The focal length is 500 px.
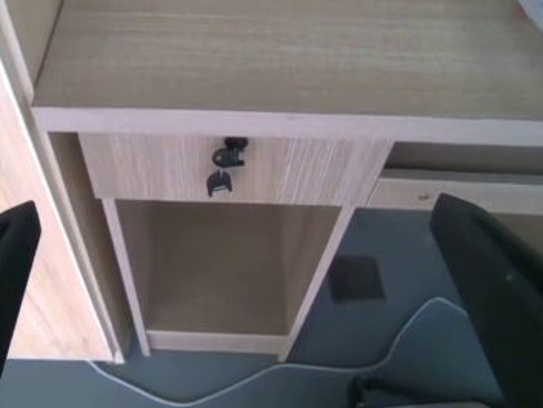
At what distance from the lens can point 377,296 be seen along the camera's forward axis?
1072mm

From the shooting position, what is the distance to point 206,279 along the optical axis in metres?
0.896

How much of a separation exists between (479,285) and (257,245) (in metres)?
0.842

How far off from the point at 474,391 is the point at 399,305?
0.662 ft

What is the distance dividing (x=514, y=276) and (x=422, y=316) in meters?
1.009

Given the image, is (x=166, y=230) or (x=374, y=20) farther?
(x=166, y=230)

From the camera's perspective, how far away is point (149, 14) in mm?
457

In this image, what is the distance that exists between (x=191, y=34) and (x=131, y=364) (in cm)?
66.5

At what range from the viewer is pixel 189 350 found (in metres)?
0.930

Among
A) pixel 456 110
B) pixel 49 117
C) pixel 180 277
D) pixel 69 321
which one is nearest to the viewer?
pixel 49 117

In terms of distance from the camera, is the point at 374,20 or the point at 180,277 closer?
the point at 374,20

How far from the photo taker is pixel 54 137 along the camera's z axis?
1.386ft

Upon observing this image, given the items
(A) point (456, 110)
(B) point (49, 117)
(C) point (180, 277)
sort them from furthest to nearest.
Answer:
(C) point (180, 277)
(A) point (456, 110)
(B) point (49, 117)

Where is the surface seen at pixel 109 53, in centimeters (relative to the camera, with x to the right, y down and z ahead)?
(-13.9, -12.9, 42.1)

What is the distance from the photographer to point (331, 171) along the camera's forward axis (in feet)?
1.608

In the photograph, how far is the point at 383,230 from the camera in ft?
3.853

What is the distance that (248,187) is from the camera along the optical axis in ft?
1.628

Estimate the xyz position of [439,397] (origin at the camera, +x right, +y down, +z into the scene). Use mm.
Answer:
(303, 359, 971)

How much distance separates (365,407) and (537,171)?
22.14 inches

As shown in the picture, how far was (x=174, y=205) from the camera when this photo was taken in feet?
3.203

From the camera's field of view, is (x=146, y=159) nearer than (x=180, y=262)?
Yes

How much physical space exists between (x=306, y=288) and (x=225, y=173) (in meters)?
0.323

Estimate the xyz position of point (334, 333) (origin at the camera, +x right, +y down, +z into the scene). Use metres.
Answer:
(0.118, 0.255, 1.010)
